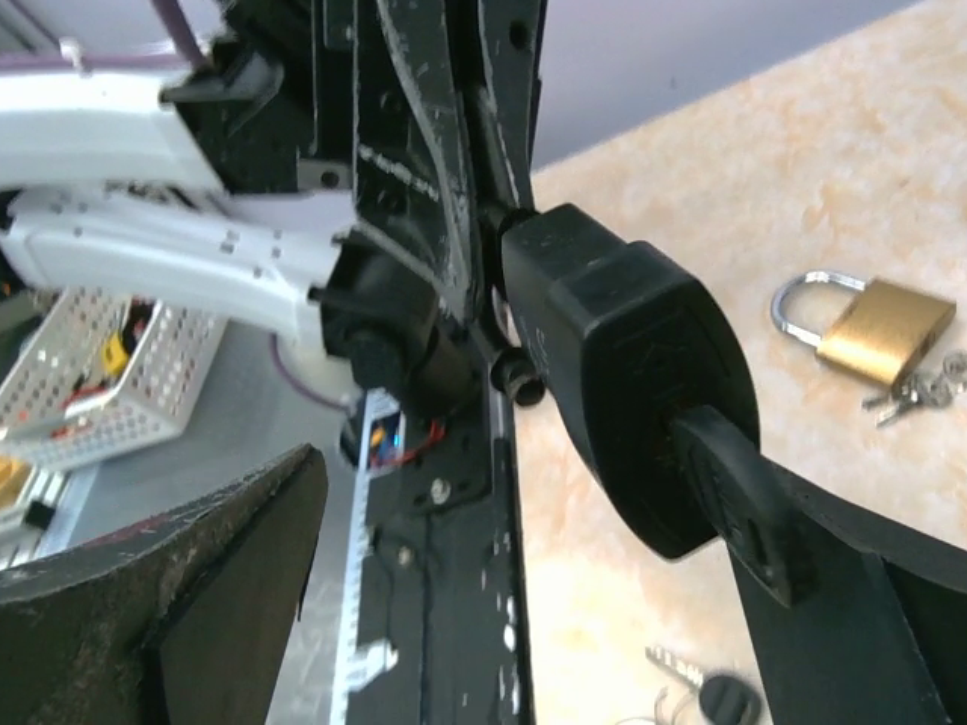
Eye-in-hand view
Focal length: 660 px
Prompt: How far in front of the tool tip does the padlock at column 892, row 323 sit along the tool axis, ignoring sideways offset?
Response: Approx. 18.4 centimeters

Prompt: side-to-side offset of the padlock at column 892, row 323 from fingertips
Response: 20.9 centimeters right

